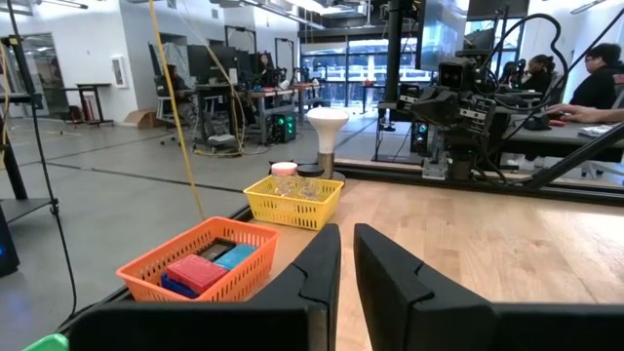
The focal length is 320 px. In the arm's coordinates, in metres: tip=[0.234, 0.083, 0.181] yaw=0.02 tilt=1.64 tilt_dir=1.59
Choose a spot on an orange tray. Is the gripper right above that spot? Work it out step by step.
Orange tray: at (199, 258)
Spot straight below the gripper: below the picture
Offset right in the picture ≈ -0.145 m
Offset up in the picture ≈ 0.217 m
Picture right, in the arm's axes = (cos(yaw), sin(yaw)) = (cos(0.02), sin(0.02)) = (1.000, 0.020)
Picture up, in the arm's axes = (-sin(yaw), cos(yaw)) = (-0.020, 1.000)
Move = offset right × picture right + offset up × picture up = -0.145 × (1.000, 0.020) + 0.217 × (-0.020, 1.000) = (-0.149, 0.214) m
New position = tip + move = (0.234, 0.083) + (-0.149, 0.214) = (0.085, 0.297) m
Length of the move = √((-0.149)² + 0.214²) = 0.261 m
Lined up (within 0.02 m)? 0.261 ≥ 0.02, so no
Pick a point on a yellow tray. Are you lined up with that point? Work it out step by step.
Yellow tray: at (292, 199)
Spot straight below the gripper: below the picture
Offset right in the picture ≈ -0.052 m
Offset up in the picture ≈ 0.390 m
Picture right, in the arm's axes = (cos(yaw), sin(yaw)) = (cos(0.02), sin(0.02)) = (1.000, 0.020)
Picture up, in the arm's axes = (-sin(yaw), cos(yaw)) = (-0.020, 1.000)
Move = offset right × picture right + offset up × picture up = -0.052 × (1.000, 0.020) + 0.390 × (-0.020, 1.000) = (-0.060, 0.389) m
New position = tip + move = (0.234, 0.083) + (-0.060, 0.389) = (0.174, 0.472) m
Length of the move = √((-0.060)² + 0.389²) = 0.394 m
Lined up (within 0.02 m)? 0.394 ≥ 0.02, so no
